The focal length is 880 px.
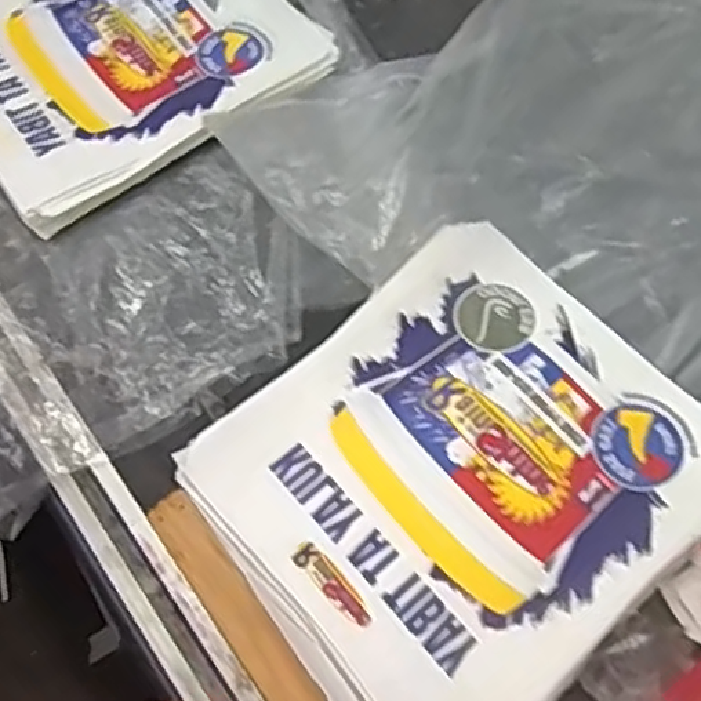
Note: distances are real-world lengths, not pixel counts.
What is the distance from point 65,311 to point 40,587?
0.85 m

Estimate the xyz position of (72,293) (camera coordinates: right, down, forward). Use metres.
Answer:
(-0.275, -0.057, 0.861)

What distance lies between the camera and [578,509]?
0.74 metres

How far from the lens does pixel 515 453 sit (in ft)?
2.48

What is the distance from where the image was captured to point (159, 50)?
39.38 inches

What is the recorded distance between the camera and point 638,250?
0.88 metres

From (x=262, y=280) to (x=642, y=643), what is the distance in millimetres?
458

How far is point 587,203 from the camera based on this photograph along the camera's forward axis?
0.90 m

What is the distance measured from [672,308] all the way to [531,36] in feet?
1.18

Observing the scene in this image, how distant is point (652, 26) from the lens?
1.02 metres

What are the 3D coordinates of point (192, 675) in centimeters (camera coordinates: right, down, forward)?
(-12.4, 25.3, 69.2)

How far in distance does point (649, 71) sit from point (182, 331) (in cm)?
59.9

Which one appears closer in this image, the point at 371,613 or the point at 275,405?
the point at 371,613

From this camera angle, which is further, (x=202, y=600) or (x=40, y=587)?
(x=40, y=587)

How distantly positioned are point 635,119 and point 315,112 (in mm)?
347

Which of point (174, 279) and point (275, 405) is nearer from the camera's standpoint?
point (275, 405)

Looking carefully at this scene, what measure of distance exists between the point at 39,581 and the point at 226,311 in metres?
0.91

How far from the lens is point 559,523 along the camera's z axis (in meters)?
0.73

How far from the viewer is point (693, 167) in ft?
3.02

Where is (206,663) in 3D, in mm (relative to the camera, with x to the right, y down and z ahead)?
(-116, 251, 713)

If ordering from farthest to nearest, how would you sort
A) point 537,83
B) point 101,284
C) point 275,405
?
point 537,83, point 101,284, point 275,405

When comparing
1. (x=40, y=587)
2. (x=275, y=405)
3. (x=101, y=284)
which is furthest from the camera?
(x=40, y=587)

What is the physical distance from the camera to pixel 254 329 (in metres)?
0.84
